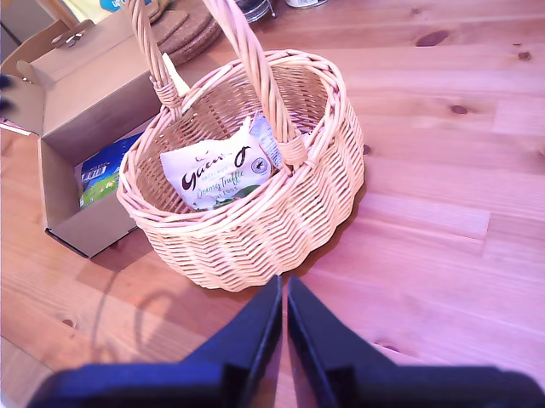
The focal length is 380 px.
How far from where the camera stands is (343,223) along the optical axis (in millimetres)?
371

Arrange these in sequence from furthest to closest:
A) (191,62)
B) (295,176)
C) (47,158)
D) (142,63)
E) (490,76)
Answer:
(191,62) > (142,63) > (47,158) > (490,76) > (295,176)

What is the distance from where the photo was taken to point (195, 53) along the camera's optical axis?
2.143 feet

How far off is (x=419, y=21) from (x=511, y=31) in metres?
0.116

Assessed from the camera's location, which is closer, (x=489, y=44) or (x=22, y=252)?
(x=489, y=44)

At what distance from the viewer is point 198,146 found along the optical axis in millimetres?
339

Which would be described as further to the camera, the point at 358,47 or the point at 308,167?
the point at 358,47

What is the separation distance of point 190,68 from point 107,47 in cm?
17.2

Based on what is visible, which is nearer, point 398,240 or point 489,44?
point 398,240

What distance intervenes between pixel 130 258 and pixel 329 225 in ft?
0.809

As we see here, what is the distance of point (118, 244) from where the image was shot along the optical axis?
0.461 metres

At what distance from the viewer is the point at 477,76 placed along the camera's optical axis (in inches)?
16.79

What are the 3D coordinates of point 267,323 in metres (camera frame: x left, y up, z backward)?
(0.003, -0.029, -0.095)

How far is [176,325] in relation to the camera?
0.369 metres

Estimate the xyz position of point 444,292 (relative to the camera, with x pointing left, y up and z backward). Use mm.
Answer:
(-131, -68, -303)

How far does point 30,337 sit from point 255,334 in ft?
1.450

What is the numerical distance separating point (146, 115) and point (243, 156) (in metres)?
0.334

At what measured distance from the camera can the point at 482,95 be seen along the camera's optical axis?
40.8 cm

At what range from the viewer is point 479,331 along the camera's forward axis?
28.0 cm

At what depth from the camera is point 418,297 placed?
1.012 ft

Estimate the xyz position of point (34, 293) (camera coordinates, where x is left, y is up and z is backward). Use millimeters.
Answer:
(290, -104, -461)

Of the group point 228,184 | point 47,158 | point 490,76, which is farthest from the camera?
point 47,158

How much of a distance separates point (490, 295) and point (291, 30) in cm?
49.5
